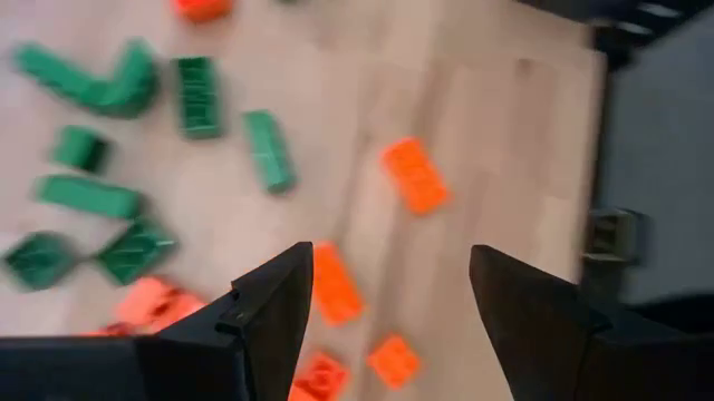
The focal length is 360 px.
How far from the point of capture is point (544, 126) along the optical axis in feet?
1.219

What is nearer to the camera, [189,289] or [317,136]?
[189,289]

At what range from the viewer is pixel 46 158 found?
0.294 m

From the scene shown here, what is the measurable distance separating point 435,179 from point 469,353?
0.158 m

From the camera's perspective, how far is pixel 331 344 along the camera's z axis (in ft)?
0.997

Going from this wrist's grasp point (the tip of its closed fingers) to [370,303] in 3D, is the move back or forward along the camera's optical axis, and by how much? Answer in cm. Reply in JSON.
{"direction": "forward", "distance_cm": 20.5}

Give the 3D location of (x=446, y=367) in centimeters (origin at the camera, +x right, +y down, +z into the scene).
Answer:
(7.6, 14.3, 31.5)

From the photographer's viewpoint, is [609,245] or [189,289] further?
[609,245]

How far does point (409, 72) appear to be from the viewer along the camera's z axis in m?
0.358

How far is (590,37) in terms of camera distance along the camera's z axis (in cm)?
39.9

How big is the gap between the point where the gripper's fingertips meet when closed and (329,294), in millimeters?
193

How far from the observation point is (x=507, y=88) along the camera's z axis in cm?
37.2

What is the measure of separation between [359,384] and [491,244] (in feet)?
0.567

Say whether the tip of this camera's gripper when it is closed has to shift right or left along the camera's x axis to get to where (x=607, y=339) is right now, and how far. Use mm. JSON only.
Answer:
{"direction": "right", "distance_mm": 29}

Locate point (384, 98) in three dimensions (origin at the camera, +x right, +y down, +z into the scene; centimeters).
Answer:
(2.3, -10.2, 34.9)

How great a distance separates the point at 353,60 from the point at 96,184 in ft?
0.797

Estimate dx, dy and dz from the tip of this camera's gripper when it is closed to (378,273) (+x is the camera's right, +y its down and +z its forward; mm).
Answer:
(6, 42, 210)

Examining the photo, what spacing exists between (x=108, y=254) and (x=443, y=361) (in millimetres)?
285

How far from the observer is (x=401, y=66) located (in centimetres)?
35.8

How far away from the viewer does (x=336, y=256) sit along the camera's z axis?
0.297 metres

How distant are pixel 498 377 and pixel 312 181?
0.241 metres

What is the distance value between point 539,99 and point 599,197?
0.390ft

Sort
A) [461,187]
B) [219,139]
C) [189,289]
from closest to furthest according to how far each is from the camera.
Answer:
1. [189,289]
2. [219,139]
3. [461,187]

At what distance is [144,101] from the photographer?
0.301 meters

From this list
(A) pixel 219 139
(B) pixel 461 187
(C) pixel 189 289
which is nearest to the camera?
(C) pixel 189 289

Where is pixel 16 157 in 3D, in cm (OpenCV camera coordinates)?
(-27.9, -3.8, 29.0)

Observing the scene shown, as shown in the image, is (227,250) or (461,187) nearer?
(227,250)
